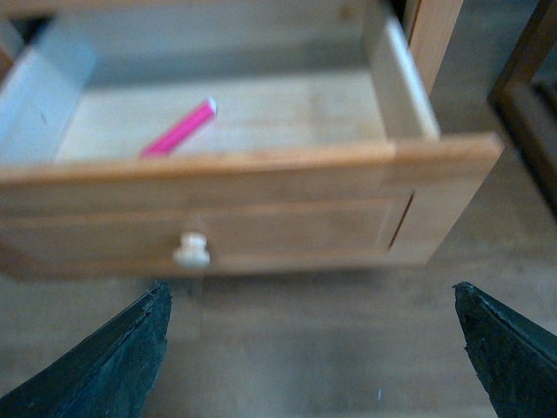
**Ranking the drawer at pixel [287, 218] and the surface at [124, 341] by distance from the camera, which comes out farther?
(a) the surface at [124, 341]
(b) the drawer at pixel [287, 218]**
(b) the drawer at pixel [287, 218]

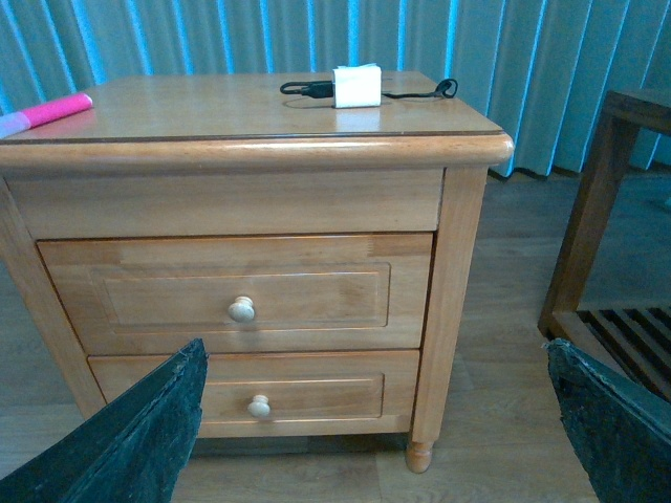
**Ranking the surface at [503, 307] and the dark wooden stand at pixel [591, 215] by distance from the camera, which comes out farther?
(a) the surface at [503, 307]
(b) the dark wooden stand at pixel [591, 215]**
(a) the surface at [503, 307]

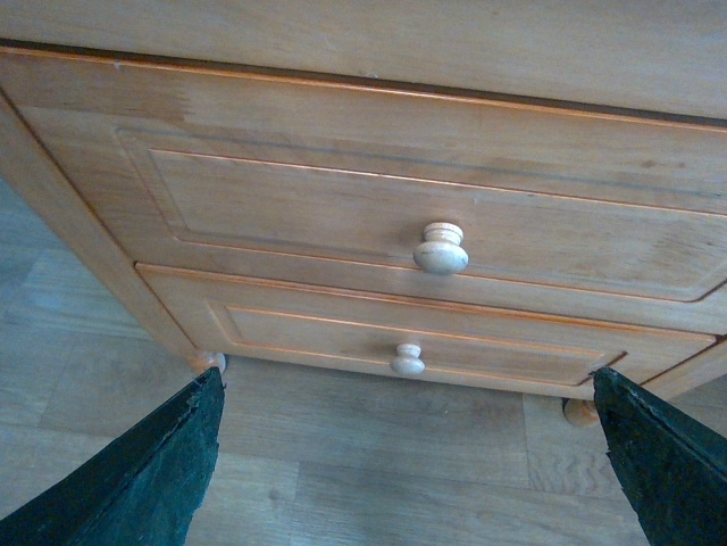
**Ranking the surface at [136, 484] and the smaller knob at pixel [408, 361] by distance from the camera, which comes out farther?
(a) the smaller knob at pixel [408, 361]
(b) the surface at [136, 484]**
(a) the smaller knob at pixel [408, 361]

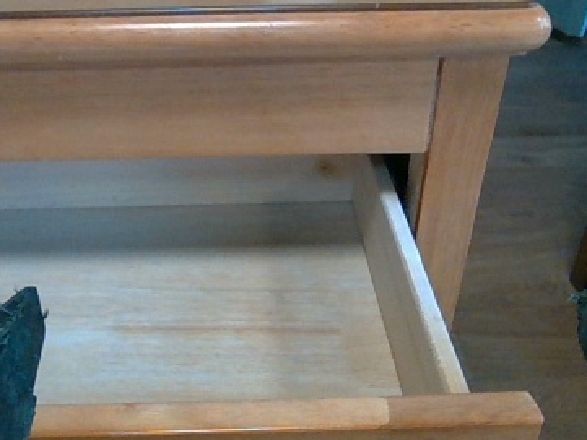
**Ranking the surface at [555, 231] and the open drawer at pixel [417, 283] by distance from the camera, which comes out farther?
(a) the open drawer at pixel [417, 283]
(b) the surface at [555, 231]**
(b) the surface at [555, 231]

